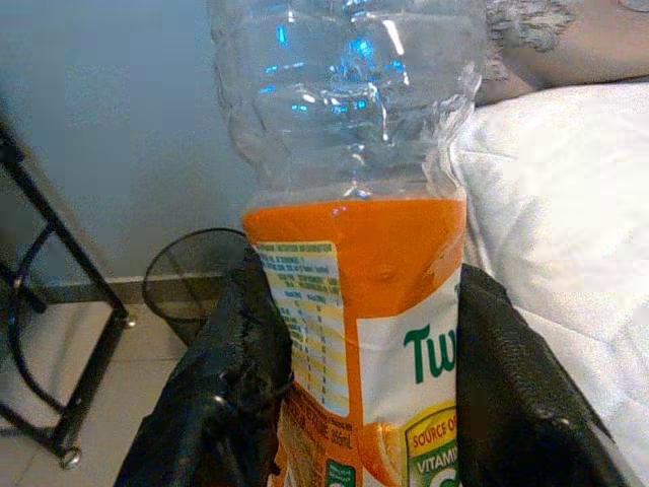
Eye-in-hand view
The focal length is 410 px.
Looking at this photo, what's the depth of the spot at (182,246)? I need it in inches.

35.7 inches

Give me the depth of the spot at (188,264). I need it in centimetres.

94.0 centimetres

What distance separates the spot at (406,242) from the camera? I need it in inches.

2.4 inches

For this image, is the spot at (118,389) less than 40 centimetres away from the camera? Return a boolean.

false

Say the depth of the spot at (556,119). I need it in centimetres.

45.4 centimetres

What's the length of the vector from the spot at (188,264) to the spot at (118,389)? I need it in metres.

0.303 metres

